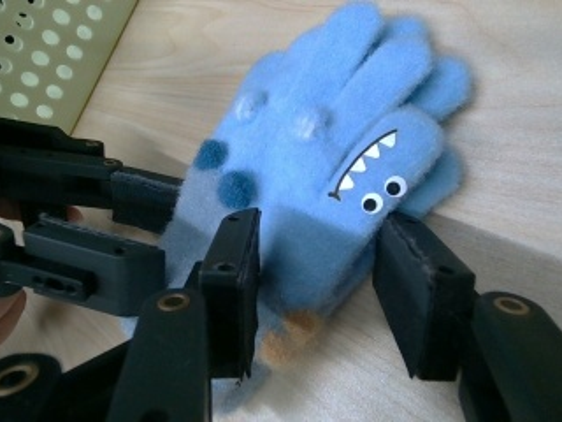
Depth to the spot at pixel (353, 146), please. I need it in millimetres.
109 mm.
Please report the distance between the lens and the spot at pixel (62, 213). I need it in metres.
0.171 m.
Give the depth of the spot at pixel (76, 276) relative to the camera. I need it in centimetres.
10.2 cm.
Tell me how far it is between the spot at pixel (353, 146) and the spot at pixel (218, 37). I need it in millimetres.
127 mm.
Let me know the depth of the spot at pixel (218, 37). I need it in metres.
0.199 m.
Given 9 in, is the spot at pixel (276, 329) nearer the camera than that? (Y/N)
Y.
